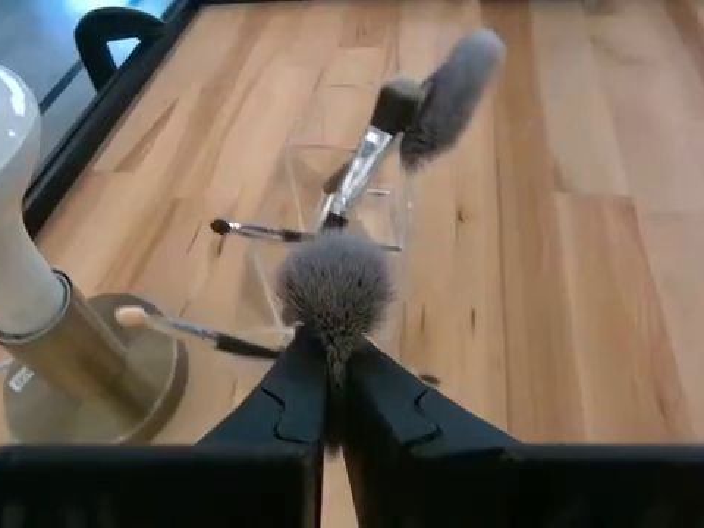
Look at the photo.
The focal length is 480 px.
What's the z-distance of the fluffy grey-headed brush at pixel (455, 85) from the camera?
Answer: Approx. 0.183 metres.
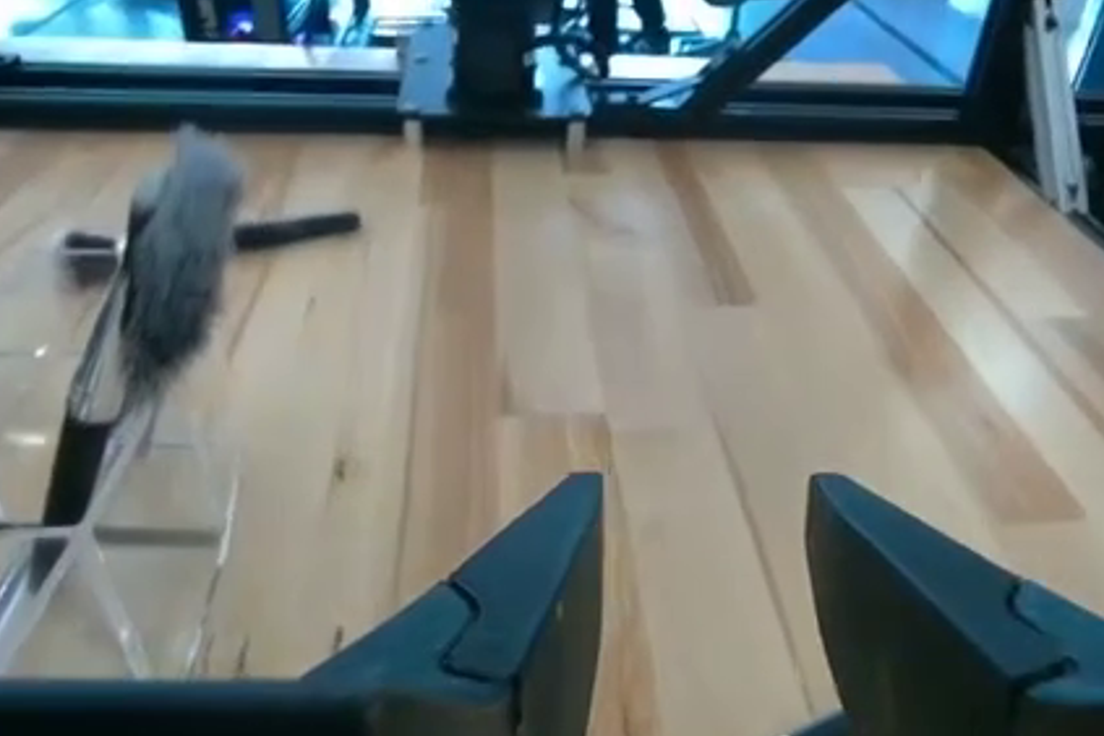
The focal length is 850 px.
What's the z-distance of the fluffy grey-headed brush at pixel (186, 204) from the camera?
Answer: Approx. 0.198 metres.
